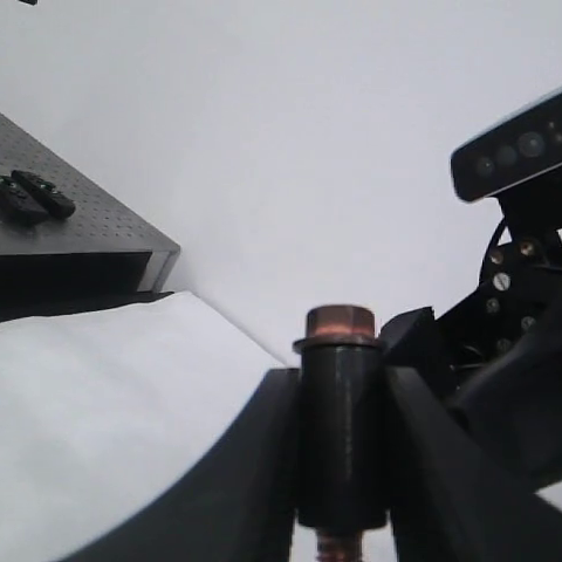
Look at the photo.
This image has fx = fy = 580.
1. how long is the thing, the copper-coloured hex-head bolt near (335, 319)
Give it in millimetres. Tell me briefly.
Around 14 millimeters, longest side.
